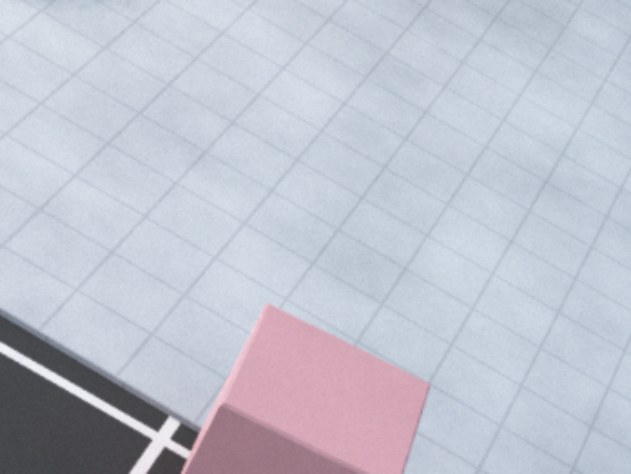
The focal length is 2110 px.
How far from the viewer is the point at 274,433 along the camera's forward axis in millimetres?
446

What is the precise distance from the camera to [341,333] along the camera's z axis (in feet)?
1.831

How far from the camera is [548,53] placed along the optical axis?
2.426ft

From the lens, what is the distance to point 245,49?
2.149 feet
